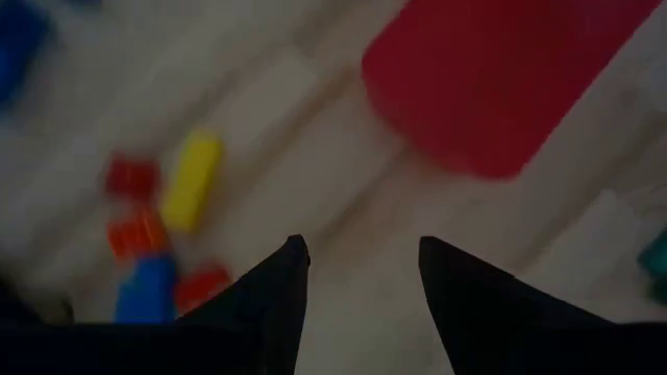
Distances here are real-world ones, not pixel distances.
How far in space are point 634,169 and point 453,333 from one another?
29.8cm

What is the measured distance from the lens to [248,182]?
0.277m

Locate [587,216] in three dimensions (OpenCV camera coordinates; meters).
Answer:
(0.208, 0.021, 0.277)

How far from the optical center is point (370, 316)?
0.275m

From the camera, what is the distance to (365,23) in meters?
0.280

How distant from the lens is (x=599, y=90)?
0.915 ft

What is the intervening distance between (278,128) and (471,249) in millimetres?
187

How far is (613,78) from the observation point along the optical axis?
279 mm

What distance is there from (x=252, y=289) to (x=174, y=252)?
0.241 m

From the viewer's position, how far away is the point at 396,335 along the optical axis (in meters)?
0.275

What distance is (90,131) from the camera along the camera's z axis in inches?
10.95

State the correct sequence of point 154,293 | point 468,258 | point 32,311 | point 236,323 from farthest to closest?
point 32,311, point 154,293, point 468,258, point 236,323

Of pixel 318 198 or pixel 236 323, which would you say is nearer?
pixel 236 323

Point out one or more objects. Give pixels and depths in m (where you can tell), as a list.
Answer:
- yellow block (190, 180): 0.262 m
- red tub (500, 73)
- blue block (147, 286): 0.244 m

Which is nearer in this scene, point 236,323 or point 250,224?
point 236,323

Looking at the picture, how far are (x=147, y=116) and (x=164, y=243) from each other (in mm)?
106

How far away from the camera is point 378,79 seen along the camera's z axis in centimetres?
21.7

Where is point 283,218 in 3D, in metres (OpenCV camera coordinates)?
(-0.042, 0.023, 0.276)
